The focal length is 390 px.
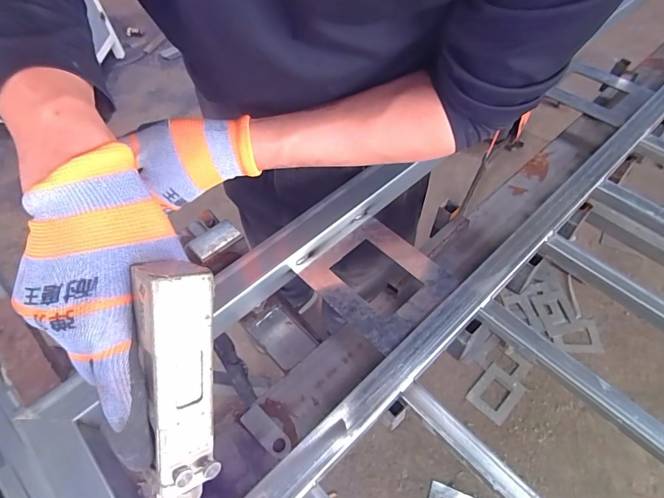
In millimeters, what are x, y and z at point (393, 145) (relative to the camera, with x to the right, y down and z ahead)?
(59, -97, 373)

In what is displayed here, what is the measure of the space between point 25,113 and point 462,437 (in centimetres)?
38.3

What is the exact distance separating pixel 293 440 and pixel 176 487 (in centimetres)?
17.7

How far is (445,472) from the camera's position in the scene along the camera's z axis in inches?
39.99

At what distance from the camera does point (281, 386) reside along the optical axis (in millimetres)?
416

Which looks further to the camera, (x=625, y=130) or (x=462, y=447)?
(x=625, y=130)

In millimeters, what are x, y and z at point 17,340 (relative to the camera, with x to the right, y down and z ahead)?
(-426, 126, 544)

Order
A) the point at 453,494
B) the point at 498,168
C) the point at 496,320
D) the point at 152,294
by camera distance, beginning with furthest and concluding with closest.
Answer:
1. the point at 498,168
2. the point at 453,494
3. the point at 496,320
4. the point at 152,294

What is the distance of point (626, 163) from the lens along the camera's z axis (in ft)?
1.720

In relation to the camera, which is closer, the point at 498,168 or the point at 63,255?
the point at 63,255

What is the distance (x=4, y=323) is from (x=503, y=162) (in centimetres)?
166.2

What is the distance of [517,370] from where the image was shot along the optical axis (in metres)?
1.150

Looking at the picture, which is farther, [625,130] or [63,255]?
[625,130]

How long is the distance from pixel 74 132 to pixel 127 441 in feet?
0.602

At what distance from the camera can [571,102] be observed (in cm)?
59.9

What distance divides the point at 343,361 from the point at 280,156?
0.743 ft

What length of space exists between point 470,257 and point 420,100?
0.727ft

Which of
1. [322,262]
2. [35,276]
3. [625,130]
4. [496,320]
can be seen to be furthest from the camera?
[625,130]

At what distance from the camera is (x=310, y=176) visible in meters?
0.555

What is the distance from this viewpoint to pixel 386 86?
14.57 inches

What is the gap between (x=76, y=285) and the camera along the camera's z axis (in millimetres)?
213

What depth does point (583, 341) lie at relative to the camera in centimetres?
120.7

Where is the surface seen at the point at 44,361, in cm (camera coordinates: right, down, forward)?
(-37.7, 15.0, 52.3)
